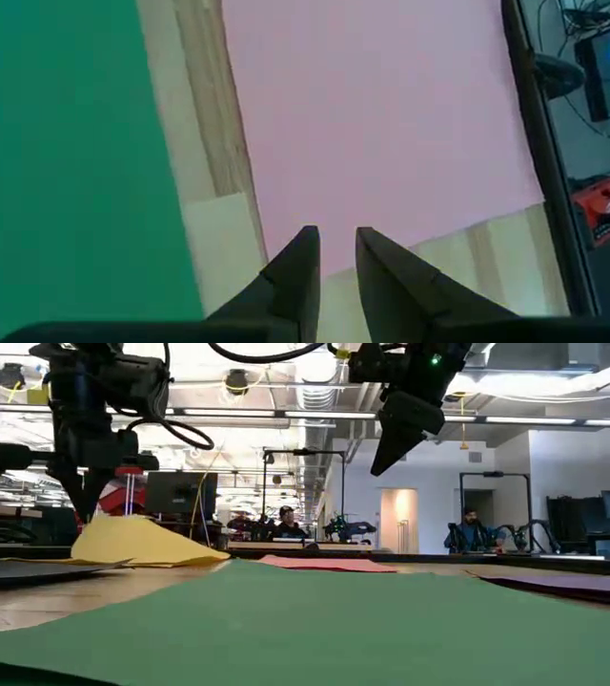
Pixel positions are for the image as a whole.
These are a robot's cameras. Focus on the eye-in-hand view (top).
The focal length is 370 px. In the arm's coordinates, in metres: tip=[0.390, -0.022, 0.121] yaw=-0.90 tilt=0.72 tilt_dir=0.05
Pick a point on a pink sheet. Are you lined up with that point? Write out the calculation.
Pink sheet: at (371, 114)
Spot straight below the gripper: (229, 251)
Gap right in the image ~ 0.106 m
Gap up in the image ~ 0.106 m
Image right, in the arm's axes = (cos(yaw), sin(yaw)) = (cos(-0.90), sin(-0.90)) = (0.622, -0.783)
Image up, in the arm's axes = (-sin(yaw), cos(yaw)) = (0.783, 0.622)
Move = gap right * image right + gap up * image up = 0.106 * (0.622, -0.783) + 0.106 * (0.783, 0.622) = (0.149, -0.017) m
Goal = tip + move = (0.390, -0.022) + (0.149, -0.017) = (0.539, -0.039) m
Length of the move = sqrt(0.149**2 + (-0.017)**2) = 0.150 m
Lined up (within 0.02 m)? 0.150 >= 0.02, so no
